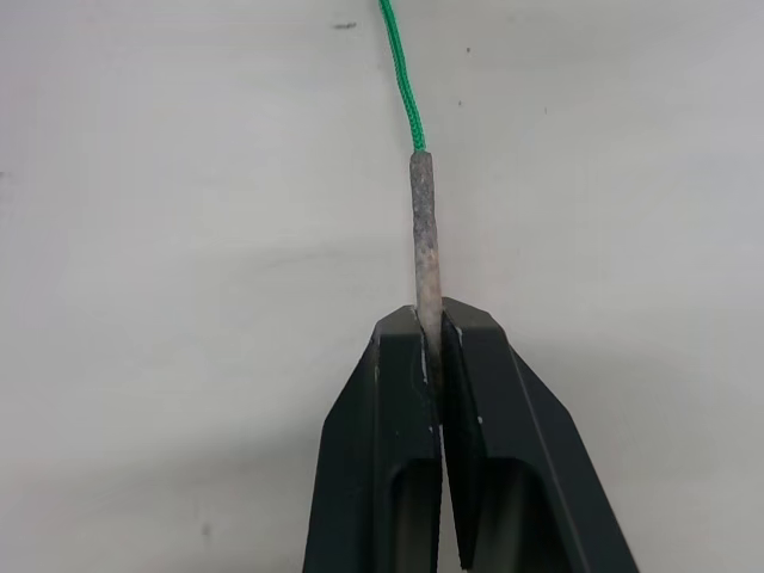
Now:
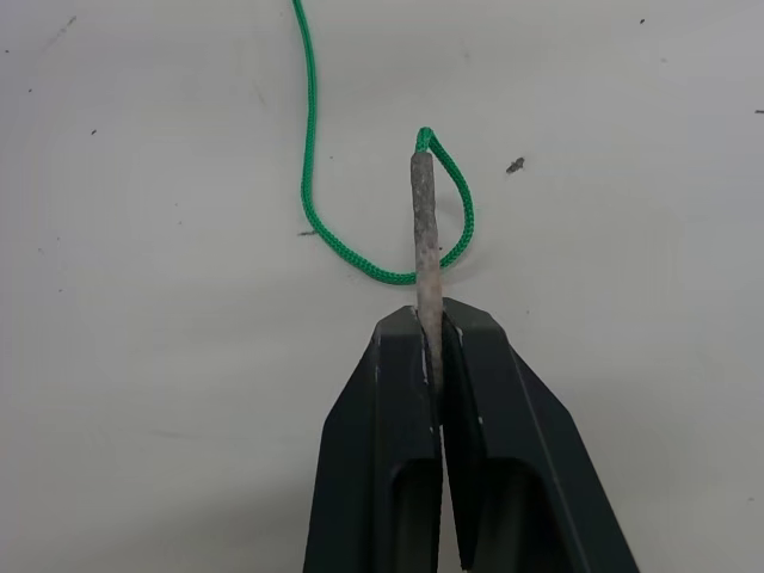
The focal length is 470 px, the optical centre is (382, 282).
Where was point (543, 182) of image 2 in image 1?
out of view
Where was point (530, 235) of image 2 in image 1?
[558, 45]
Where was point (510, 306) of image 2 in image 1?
[530, 102]
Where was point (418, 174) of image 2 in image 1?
on the gripper
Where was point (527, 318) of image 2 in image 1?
[544, 114]
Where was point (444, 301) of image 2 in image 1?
on the gripper
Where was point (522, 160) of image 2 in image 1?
out of view
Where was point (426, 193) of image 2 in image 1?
on the gripper
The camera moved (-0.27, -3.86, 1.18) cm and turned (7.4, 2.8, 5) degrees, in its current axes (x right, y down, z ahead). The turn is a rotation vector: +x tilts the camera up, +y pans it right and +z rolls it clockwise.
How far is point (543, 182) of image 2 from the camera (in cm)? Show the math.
In image 1: out of view, so can't triangulate
Estimated depth ≈ 13.1 cm
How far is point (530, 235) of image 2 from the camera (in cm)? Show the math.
In image 1: (558, 45)
Lens distortion: small
With the camera's turn undone = (558, 45) rotated by (-7.4, -2.8, -5) degrees = (506, 108)
Parallax in y = 108 − 235 = -127 px
Pixels from centre = 108 − 282 = -174 px
Depth = (focal length × move down − pixels from centre × move ahead) / parallax = (470 × (-3.86) − (-174) × 1.18) / (-127) = (-1814.2 − (-205.32)) / (-127) = -1608.88 / (-127) = 12.7 cm
